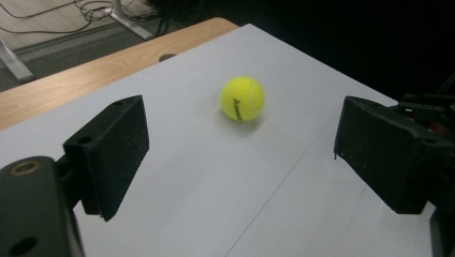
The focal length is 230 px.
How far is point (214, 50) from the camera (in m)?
0.49
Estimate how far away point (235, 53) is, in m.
0.50
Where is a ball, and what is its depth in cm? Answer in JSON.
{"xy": [244, 99], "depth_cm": 32.1}
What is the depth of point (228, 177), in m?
0.30
